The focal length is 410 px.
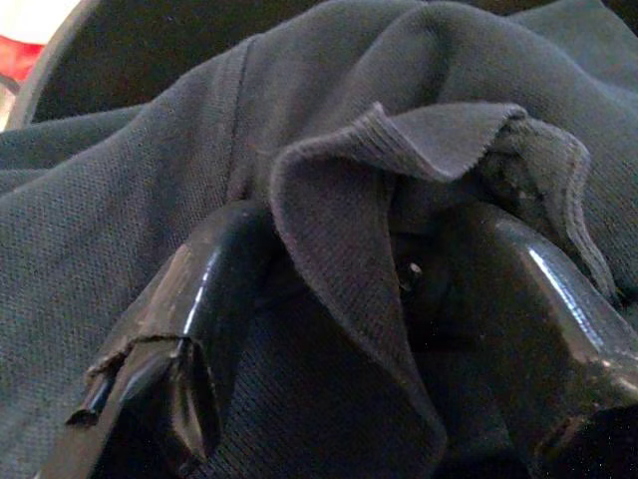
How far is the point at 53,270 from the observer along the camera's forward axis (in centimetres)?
8.8

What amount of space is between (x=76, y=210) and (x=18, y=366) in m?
0.034

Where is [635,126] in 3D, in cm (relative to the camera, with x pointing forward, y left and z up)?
(9.1, -7.2, 2.4)

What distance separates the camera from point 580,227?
8.0cm

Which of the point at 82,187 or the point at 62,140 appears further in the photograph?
the point at 62,140

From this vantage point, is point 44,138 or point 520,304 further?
point 44,138

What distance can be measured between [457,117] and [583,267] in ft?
0.131

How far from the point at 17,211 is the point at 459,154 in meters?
0.095

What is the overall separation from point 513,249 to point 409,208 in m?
0.029

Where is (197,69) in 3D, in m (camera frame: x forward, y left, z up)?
(0.123, 0.036, 0.050)

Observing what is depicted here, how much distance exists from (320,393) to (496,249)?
4.7 cm

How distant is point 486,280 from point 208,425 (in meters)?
0.056

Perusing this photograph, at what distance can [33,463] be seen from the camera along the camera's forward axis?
0.068m

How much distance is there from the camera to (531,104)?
97 millimetres

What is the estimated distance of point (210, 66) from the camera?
123mm

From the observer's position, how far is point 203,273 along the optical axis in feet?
0.225

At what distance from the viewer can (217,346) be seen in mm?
64

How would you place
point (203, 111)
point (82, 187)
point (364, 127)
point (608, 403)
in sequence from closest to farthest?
point (608, 403), point (364, 127), point (82, 187), point (203, 111)

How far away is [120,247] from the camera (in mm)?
94

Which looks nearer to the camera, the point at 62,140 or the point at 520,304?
the point at 520,304

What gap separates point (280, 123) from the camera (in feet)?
0.367

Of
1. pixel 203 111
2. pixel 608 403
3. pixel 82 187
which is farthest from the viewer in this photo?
pixel 203 111

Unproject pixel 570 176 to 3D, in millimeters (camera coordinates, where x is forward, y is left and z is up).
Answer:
(80, -51, 11)
